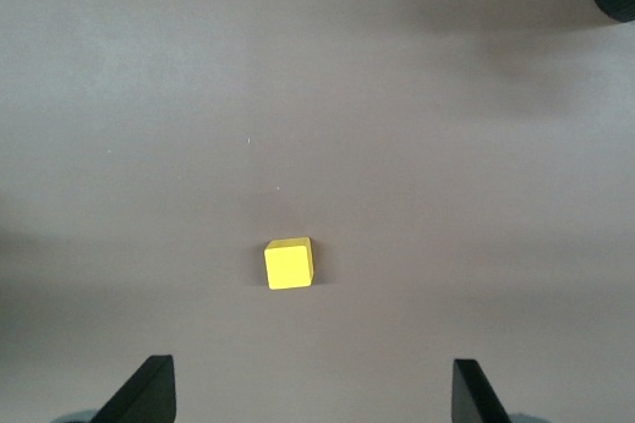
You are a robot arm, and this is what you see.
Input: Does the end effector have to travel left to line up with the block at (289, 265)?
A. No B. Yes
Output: B.
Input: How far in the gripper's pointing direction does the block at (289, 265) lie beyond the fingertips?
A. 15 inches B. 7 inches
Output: A.
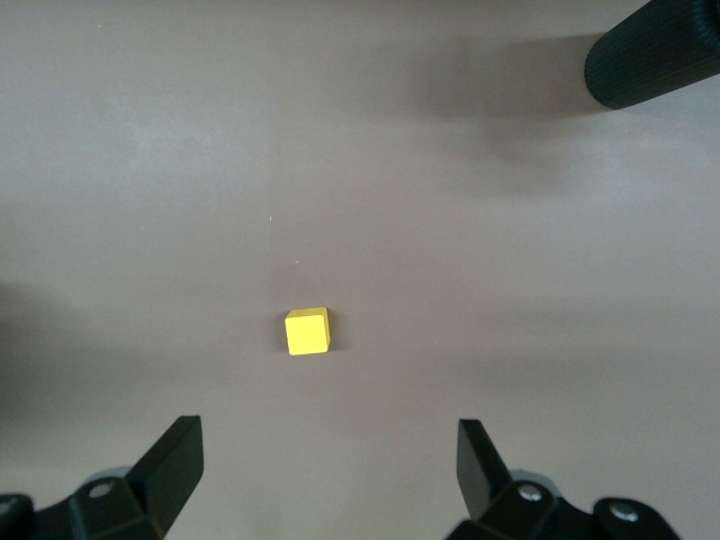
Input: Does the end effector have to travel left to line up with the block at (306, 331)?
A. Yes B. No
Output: A.
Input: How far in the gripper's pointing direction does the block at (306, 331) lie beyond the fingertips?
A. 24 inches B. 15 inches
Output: B.
